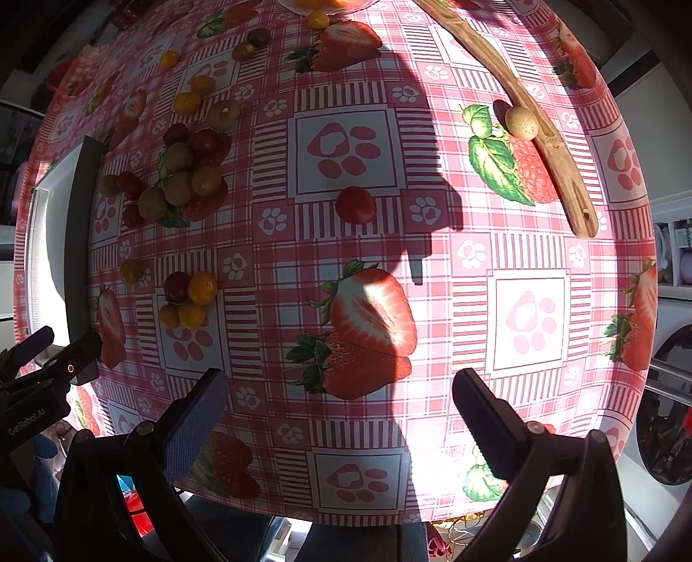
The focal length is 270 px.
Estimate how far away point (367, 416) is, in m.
0.17
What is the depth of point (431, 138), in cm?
15.3
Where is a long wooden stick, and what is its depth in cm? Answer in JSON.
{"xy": [521, 100], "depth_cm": 13.2}
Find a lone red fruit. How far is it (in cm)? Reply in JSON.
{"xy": [356, 204], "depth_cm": 14.6}
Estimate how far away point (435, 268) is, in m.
0.16
